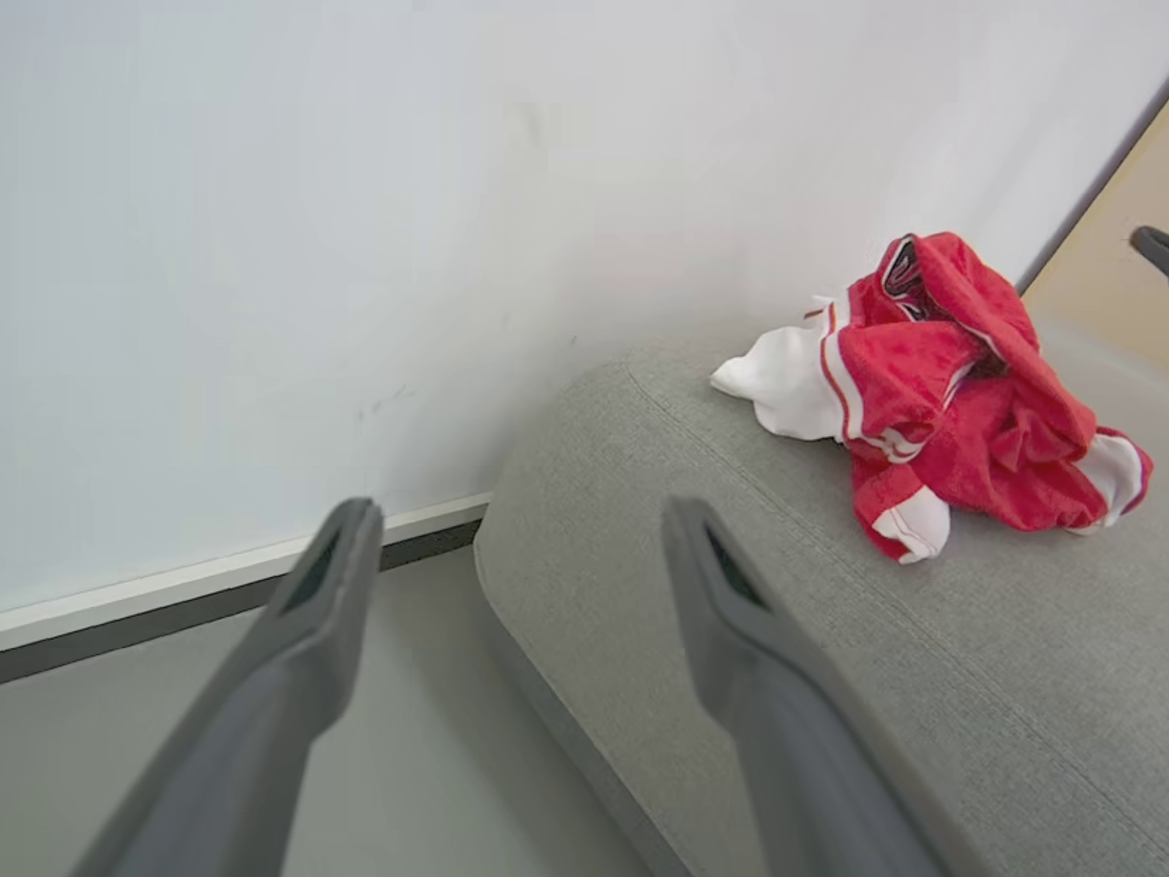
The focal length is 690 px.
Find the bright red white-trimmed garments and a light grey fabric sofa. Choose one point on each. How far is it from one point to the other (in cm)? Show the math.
Bright red white-trimmed garments: pixel (958, 402), depth ≈ 37.8 cm
Light grey fabric sofa: pixel (1014, 717), depth ≈ 32.0 cm
Gap across the image ≈ 15.4 cm
Depth gap = 37.8 - 32.0 = 5.8 cm
Distance = √(gap across the image² + depth gap²) = √(15.4² + 5.8²) = 16.5 cm
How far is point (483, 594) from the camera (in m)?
0.565
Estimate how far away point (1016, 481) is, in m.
0.375
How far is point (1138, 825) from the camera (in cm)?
29.1
